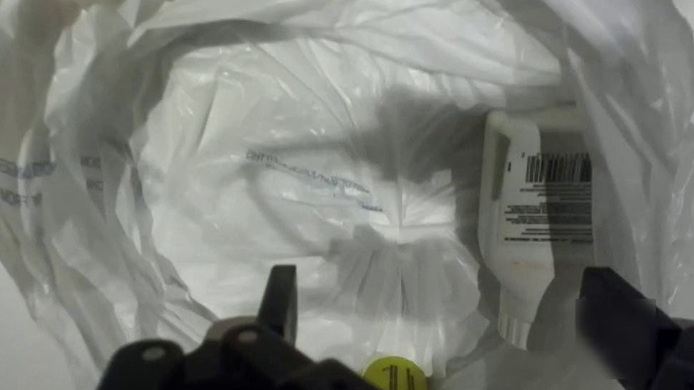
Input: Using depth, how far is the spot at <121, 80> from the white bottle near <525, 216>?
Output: 19.2 centimeters.
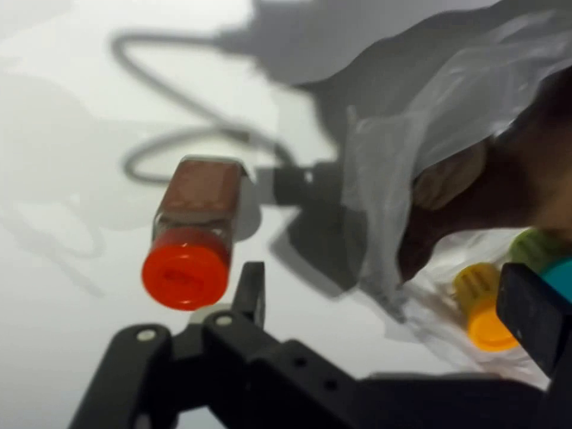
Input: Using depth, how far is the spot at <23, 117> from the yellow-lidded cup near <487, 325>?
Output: 34.7 centimeters.
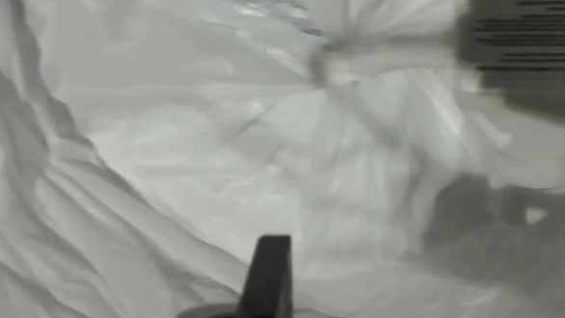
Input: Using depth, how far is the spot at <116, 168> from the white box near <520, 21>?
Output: 18.5 centimeters.
